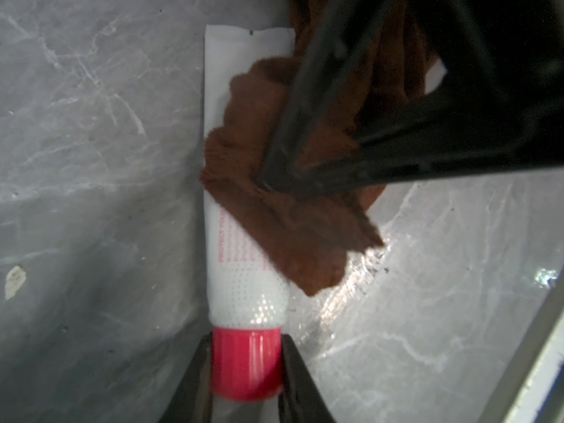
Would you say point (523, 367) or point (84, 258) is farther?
point (523, 367)

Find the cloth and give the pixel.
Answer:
(292,235)

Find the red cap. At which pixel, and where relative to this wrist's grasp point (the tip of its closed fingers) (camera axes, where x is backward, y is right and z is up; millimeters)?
(245, 374), offset (13, -1, -2)

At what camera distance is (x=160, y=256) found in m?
0.105

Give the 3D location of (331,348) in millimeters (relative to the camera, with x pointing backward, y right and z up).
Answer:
(-110, 21, -58)

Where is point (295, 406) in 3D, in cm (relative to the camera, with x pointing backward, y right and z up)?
(-6.9, 0.3, -5.3)

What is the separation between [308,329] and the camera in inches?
4.31

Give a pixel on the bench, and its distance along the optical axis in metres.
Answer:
[51,164], 0.104 metres

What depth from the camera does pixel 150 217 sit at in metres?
0.108

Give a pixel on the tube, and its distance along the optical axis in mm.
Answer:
(241, 286), 89 mm

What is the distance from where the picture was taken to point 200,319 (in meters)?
0.103

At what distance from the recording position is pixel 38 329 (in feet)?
0.299

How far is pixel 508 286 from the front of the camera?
0.426ft

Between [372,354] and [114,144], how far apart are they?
0.513 feet

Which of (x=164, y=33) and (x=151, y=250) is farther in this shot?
(x=164, y=33)

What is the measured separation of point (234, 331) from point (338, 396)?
5.8cm

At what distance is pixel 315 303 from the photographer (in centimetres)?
11.2

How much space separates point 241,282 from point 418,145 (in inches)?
2.77

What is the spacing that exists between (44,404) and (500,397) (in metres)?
0.198

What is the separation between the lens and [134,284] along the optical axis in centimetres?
10.1

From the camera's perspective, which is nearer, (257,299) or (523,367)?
(257,299)
